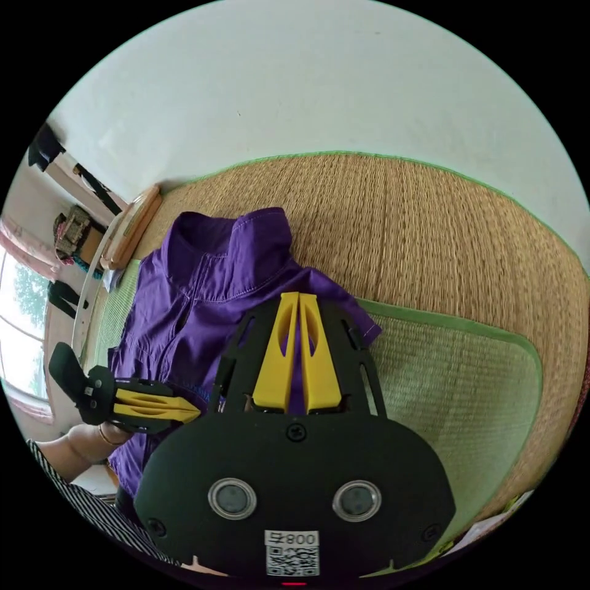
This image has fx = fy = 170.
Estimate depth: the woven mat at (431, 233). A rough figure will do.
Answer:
About 17 cm
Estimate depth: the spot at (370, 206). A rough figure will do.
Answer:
About 20 cm
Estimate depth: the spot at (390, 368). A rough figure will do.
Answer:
About 15 cm
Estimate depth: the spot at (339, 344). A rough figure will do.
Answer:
About 8 cm
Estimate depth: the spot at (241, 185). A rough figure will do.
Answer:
About 29 cm
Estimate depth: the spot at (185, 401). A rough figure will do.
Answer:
About 19 cm
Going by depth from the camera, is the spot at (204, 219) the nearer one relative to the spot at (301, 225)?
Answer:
No
